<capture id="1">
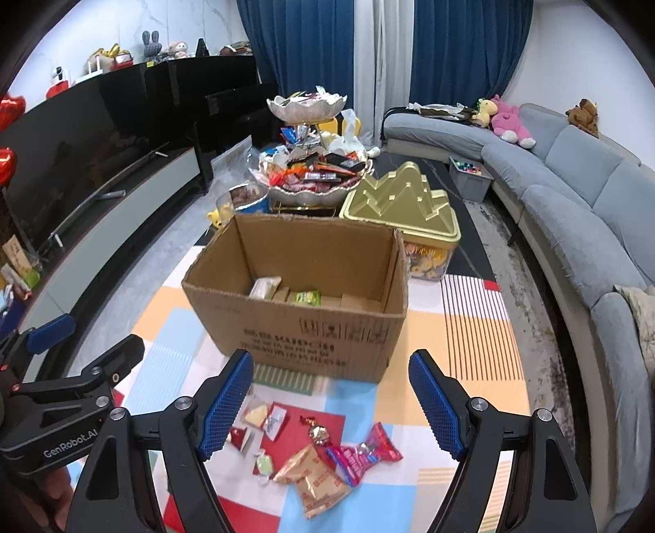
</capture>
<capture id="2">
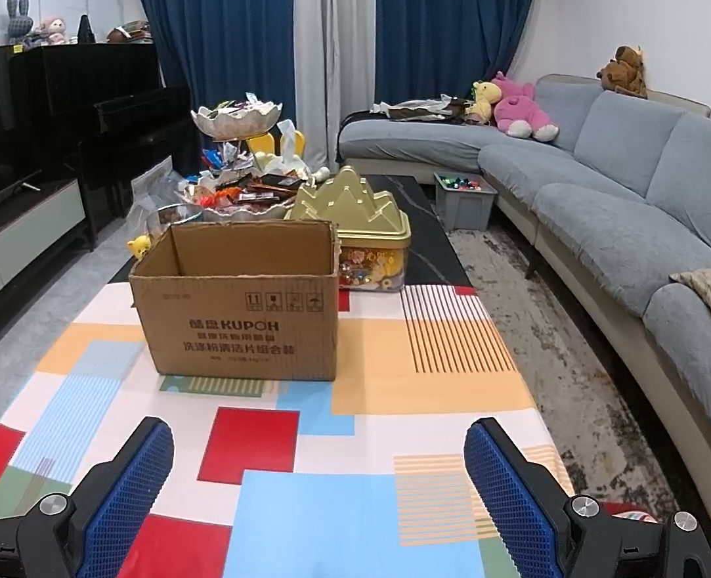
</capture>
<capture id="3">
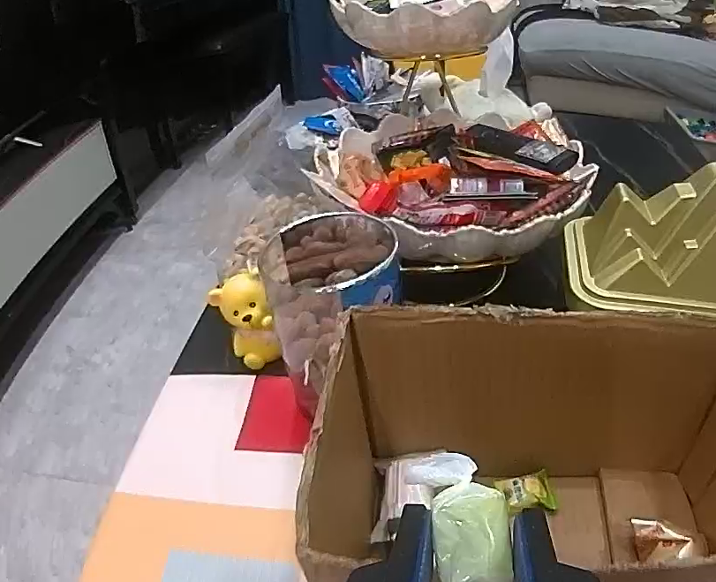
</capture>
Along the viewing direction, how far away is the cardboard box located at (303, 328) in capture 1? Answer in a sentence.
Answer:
From where the picture was taken, the cardboard box located at (303, 328) in capture 1 is about 0.239 m away.
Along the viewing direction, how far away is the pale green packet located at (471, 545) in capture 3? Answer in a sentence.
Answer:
Along the camera's viewing axis, the pale green packet located at (471, 545) in capture 3 is 0.105 m out.
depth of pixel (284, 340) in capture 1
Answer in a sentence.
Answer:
In camera coordinates, pixel (284, 340) in capture 1 has a depth of 0.264 m.
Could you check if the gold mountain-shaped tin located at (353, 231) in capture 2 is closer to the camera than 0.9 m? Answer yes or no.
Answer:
Yes
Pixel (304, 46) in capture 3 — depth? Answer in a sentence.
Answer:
Seen from the camera, pixel (304, 46) in capture 3 lies at a depth of 2.423 m.
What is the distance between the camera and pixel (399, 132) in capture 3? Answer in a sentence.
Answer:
Measured from the camera, pixel (399, 132) in capture 3 is 0.616 m away.
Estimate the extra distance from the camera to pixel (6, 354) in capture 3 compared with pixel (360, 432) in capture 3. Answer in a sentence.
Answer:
Relative to the camera, pixel (6, 354) in capture 3 is deeper than pixel (360, 432) in capture 3 by 0.928 m.
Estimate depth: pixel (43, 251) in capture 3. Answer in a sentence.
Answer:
Pixel (43, 251) in capture 3 appears at a camera distance of 1.286 m.
